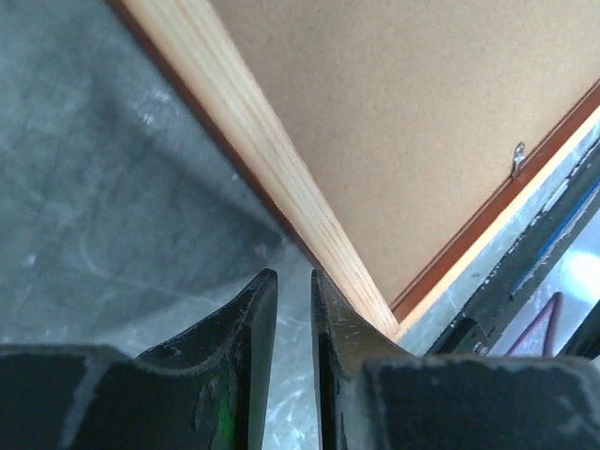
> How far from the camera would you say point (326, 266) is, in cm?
14.7
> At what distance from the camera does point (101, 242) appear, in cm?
11.2
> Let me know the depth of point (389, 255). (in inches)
7.4
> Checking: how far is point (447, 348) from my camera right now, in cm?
31.3
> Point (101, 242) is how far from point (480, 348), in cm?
33.6
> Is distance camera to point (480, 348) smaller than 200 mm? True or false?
False
